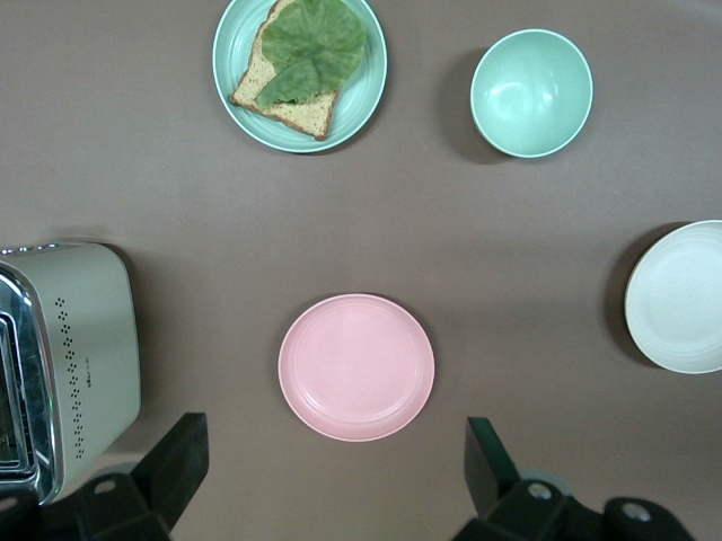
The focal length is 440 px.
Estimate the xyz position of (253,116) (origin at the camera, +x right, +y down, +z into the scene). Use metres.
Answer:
(-0.130, -0.186, 0.511)

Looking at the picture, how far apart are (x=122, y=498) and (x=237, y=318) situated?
477mm

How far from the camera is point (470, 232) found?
1.801 ft

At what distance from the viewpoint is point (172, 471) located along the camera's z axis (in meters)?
0.12

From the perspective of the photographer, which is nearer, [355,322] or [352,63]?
[352,63]

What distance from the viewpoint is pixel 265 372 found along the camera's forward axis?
0.58m

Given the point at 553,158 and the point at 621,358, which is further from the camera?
the point at 621,358

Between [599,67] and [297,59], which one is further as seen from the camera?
[599,67]

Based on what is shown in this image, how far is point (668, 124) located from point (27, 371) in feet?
2.43

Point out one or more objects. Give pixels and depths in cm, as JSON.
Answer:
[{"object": "toaster", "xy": [68, 362], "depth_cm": 41.8}, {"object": "pink plate", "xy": [357, 366], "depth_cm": 57.3}, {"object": "beige plate", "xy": [683, 300], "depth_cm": 54.5}]

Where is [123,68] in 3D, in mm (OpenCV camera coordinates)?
(-285, -246, 513)

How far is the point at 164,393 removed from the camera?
581mm

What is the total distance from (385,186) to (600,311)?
12.75 inches

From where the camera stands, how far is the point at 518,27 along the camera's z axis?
1.673ft

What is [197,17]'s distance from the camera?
50.5 centimetres

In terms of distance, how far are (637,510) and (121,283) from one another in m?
0.55

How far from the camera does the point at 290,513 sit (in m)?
0.61

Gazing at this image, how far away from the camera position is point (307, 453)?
59.7cm
